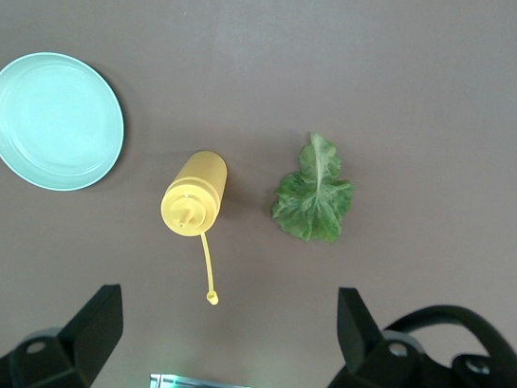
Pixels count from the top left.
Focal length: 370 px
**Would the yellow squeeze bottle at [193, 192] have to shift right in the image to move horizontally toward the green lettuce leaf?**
yes

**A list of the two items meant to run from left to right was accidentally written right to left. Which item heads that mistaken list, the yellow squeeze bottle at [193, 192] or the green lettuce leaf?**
the green lettuce leaf

